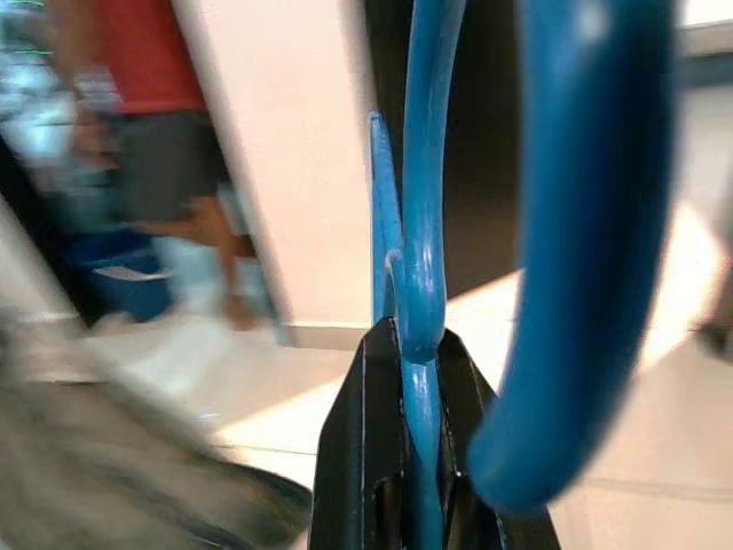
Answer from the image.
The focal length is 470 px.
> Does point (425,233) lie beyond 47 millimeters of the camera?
yes
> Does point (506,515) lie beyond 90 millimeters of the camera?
no
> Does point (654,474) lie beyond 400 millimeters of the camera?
yes
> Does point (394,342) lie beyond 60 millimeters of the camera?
yes
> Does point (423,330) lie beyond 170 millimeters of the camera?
no
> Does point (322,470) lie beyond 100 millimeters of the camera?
no
